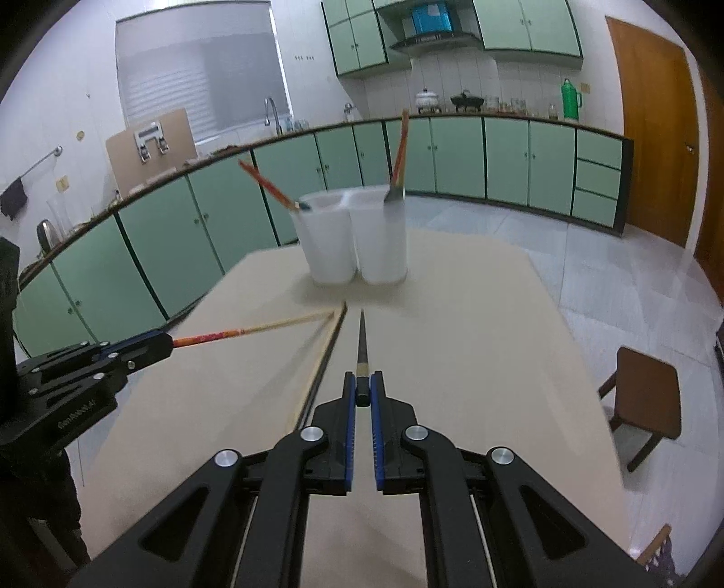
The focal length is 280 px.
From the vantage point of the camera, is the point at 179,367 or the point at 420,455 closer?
the point at 420,455

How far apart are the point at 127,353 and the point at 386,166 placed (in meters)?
2.584

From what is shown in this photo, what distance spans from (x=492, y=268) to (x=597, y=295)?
1091 millimetres

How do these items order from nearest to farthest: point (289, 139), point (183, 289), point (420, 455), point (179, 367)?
point (420, 455) < point (179, 367) < point (183, 289) < point (289, 139)

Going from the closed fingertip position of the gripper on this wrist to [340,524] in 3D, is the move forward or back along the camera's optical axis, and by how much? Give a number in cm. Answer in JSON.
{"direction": "forward", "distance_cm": 2.4}

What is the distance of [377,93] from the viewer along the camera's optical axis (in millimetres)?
2367

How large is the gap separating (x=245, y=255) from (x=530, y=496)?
1.726m

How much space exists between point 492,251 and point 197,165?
4.801 ft

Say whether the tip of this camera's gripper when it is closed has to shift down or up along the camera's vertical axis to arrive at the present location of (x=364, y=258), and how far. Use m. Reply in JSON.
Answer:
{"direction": "up", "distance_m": 0.102}

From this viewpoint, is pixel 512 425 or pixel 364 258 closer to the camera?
pixel 512 425

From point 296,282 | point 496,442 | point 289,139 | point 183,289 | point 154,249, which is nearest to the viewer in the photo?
point 496,442

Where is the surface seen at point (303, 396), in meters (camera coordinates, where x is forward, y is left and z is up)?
(0.248, 0.056, -0.083)

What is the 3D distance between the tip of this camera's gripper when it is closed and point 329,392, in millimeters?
134

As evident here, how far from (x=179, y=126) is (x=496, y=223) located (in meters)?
2.119

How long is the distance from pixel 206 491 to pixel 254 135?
236.7cm

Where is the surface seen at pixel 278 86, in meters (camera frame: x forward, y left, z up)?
(1.713, 0.716, 1.878)

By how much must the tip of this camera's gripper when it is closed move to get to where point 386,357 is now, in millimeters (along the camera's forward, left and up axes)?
(147, -23, -13)

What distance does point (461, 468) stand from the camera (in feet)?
0.199

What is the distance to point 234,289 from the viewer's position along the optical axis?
17.70 inches

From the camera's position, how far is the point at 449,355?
26.4cm

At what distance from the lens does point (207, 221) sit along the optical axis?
1303 millimetres

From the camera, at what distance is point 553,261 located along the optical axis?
1226 millimetres

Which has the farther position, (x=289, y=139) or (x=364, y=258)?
(x=289, y=139)

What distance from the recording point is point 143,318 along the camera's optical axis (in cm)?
114.2

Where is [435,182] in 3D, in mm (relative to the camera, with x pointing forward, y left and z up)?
(2182, -629, 1097)

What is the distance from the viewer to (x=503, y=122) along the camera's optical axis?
4.853 ft

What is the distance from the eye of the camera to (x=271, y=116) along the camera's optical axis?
1.740 metres
